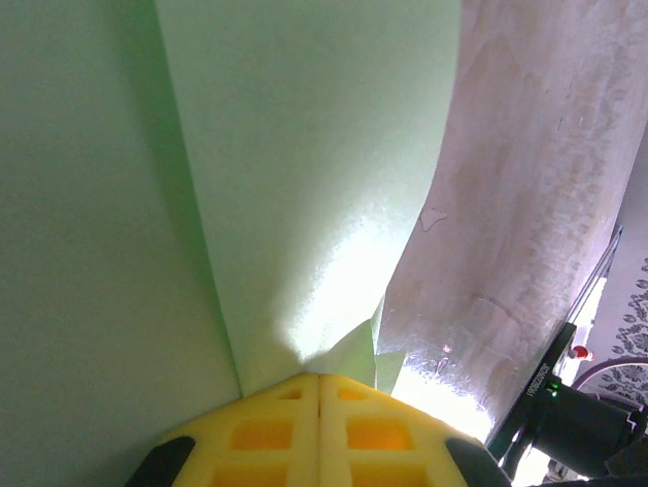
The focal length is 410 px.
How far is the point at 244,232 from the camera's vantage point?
0.065 metres

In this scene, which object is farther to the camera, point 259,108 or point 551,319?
point 551,319

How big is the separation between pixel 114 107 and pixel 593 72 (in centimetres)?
23.4

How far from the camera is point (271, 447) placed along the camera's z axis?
0.234 feet

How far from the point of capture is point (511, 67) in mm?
127

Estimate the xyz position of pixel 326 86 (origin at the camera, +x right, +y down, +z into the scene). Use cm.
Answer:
(0.0, -2.6, 6.8)

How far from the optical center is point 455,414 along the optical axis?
0.652ft

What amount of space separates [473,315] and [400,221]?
0.092m

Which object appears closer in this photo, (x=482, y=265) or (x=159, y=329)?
(x=159, y=329)

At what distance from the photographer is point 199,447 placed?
61 millimetres

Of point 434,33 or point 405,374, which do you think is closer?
point 434,33

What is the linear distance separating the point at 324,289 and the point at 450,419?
0.145 m

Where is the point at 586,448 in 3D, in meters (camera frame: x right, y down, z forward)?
(0.202, 0.157, 0.311)

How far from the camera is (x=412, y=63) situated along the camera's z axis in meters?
0.084

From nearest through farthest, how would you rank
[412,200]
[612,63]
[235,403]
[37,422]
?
1. [37,422]
2. [235,403]
3. [412,200]
4. [612,63]

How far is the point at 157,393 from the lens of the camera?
0.205ft

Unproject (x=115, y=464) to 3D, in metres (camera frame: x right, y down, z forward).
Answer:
(-0.032, 0.034, 0.060)

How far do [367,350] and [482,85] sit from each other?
8.1 cm

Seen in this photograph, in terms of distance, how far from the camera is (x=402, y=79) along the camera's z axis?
8.3 cm

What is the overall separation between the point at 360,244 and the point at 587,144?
0.725 feet

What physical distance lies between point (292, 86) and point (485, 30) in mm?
73

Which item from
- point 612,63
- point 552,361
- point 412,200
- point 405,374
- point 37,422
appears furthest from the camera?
point 552,361

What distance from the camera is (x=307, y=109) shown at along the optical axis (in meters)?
0.067
